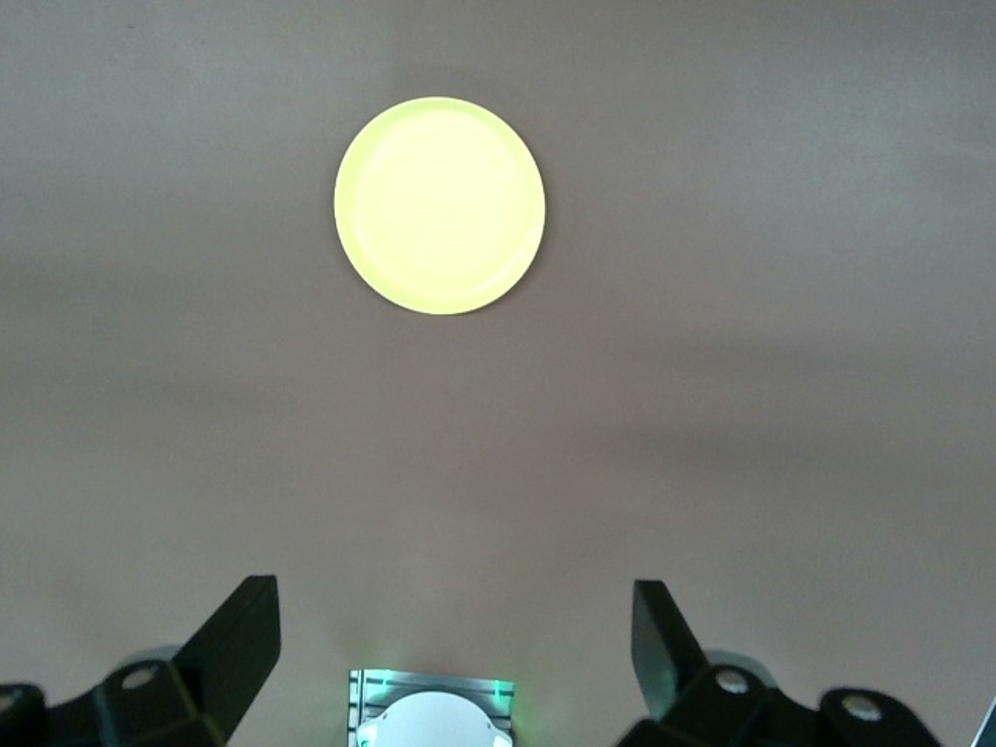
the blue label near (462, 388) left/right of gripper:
no blue label visible
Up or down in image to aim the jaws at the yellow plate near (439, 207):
up
